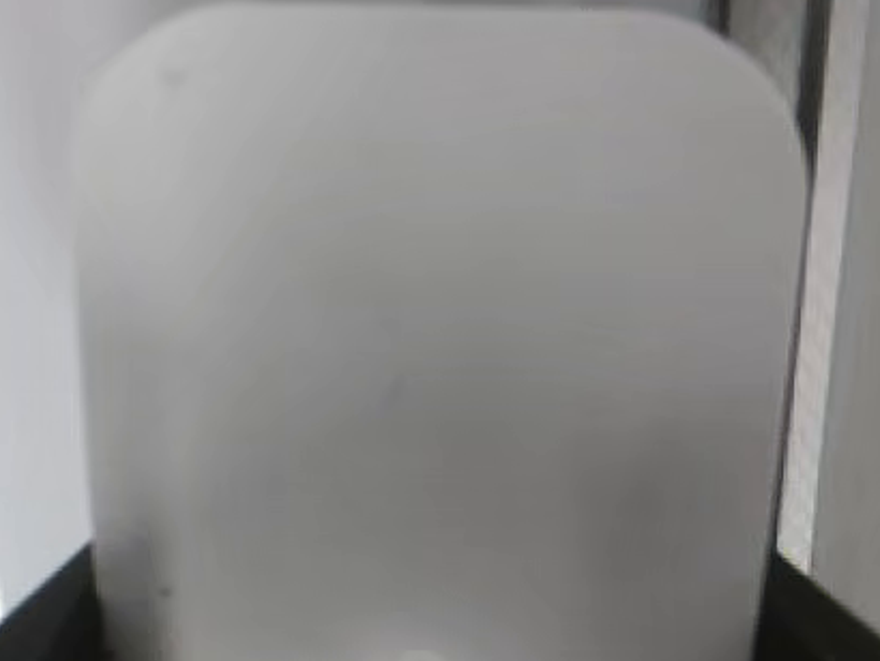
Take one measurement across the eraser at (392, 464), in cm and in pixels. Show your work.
Physical size ~ 6.1 cm
Edge pixels: (89, 464), (778, 464)
Size in pixels = 778 - 89 = 689 px
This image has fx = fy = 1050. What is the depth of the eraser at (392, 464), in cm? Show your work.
Distance = focal length * physical size / size in pixels = 1050 * 6.1 / 689 = 9.3 cm
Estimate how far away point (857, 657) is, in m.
0.088
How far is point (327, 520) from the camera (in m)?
0.093
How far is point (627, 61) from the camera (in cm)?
8.3
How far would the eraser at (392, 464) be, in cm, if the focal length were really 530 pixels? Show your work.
Distance = focal length * physical size / size in pixels = 530 * 6.1 / 689 = 4.7 cm
